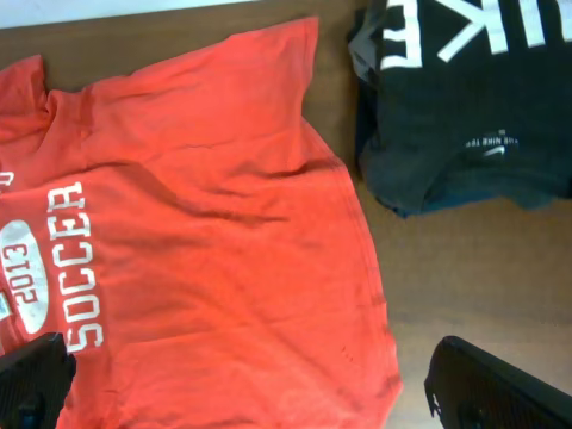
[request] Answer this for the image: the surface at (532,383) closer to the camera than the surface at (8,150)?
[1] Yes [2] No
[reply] 1
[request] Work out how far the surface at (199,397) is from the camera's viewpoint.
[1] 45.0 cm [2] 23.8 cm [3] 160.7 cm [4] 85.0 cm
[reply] 1
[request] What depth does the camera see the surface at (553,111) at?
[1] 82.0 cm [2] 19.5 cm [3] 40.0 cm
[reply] 3
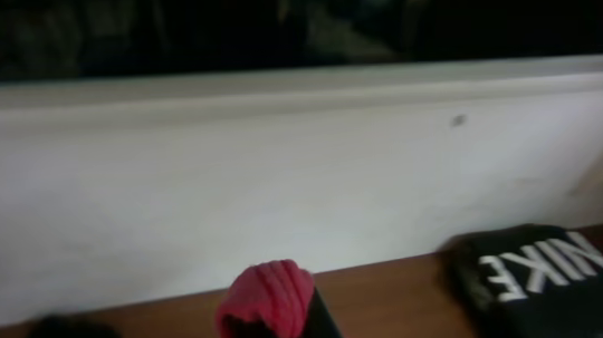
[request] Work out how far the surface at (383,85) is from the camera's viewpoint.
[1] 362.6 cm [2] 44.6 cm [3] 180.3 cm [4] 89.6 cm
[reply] 2
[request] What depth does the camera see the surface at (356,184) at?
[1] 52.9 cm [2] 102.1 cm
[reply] 1
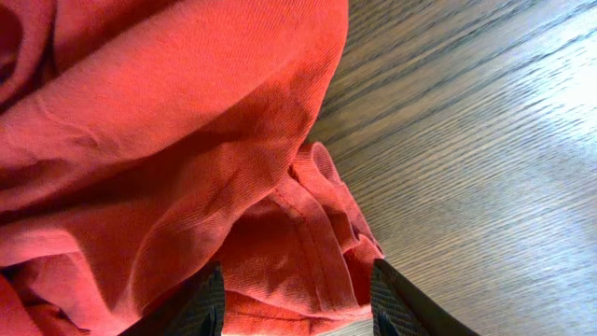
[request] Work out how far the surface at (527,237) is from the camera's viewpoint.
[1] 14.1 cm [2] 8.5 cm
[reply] 1
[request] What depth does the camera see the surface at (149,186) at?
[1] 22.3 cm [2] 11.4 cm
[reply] 2
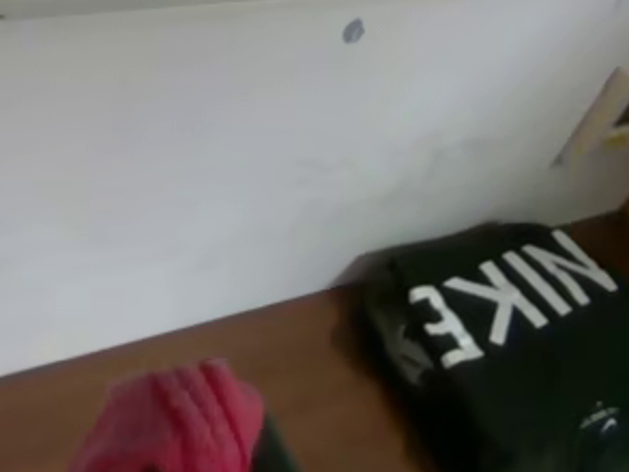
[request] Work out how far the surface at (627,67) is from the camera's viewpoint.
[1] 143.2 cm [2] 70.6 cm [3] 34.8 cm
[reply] 2
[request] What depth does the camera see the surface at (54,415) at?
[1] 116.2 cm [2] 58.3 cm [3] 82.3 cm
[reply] 2
